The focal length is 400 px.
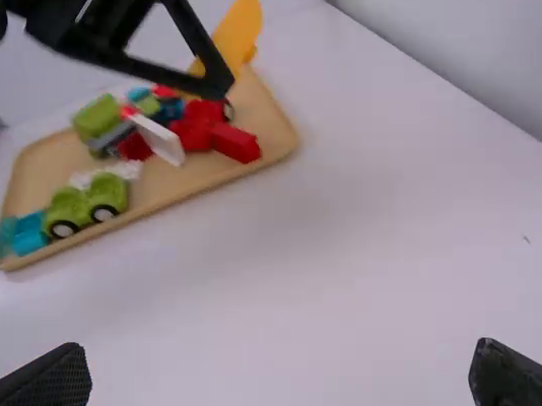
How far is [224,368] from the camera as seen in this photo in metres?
0.296

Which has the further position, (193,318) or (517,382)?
(193,318)

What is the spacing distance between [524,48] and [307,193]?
255 mm

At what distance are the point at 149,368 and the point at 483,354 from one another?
0.929ft

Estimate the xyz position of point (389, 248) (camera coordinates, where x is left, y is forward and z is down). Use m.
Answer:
(-0.100, 0.335, 0.038)

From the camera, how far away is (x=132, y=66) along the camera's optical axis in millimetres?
192

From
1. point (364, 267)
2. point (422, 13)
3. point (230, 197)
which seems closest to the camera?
point (364, 267)

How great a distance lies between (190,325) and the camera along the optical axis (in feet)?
1.083

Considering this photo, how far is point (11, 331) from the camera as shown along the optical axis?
1.230 ft

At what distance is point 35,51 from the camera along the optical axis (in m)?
0.641

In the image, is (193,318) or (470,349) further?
(193,318)

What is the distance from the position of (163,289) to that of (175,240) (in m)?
0.060

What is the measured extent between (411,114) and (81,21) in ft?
1.199

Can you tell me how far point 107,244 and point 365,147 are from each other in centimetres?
29.8

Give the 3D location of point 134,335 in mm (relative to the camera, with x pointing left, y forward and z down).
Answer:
(117, 337, 113)

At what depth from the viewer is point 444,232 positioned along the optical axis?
13.07 inches

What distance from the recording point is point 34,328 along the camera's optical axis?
371mm

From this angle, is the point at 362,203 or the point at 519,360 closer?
the point at 519,360

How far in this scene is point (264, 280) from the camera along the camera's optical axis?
34.3cm

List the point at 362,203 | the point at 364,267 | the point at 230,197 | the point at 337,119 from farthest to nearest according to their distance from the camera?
the point at 337,119 > the point at 230,197 > the point at 362,203 > the point at 364,267

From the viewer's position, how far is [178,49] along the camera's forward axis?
715 millimetres

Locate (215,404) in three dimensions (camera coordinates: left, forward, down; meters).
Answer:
(0.039, 0.278, 0.144)

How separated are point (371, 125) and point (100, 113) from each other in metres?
0.354
